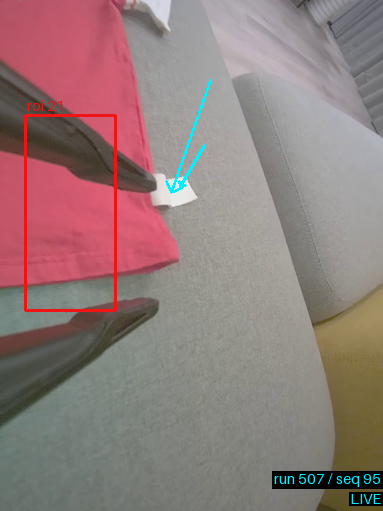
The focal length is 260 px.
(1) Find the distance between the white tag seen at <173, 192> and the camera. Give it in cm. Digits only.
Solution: 23.5
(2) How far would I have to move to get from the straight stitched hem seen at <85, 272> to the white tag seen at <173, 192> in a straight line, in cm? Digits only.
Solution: 11.0
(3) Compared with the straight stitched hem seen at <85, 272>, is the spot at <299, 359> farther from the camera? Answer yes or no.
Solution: Yes.
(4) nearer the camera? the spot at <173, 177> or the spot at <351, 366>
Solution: spot at <173, 177>
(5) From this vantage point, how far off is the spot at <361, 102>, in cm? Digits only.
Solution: 299.7
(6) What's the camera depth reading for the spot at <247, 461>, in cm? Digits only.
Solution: 23.3
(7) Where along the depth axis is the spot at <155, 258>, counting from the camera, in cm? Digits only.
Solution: 19.5
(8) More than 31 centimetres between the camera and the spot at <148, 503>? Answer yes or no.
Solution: No.
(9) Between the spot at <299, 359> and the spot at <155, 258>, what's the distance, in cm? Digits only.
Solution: 22.7
